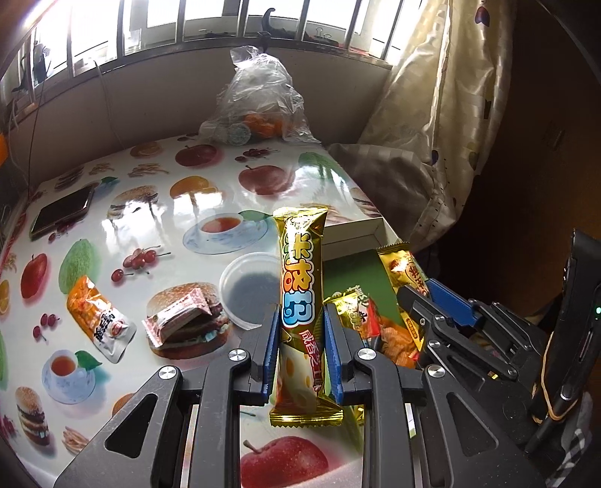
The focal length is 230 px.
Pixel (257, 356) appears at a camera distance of 8 centimetres.
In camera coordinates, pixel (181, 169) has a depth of 35 centimetres.
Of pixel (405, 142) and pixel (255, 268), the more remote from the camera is pixel (405, 142).
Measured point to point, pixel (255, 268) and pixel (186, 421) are 14 centimetres apart.
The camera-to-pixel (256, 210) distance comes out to 32 centimetres.
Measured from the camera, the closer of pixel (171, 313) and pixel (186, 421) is pixel (186, 421).
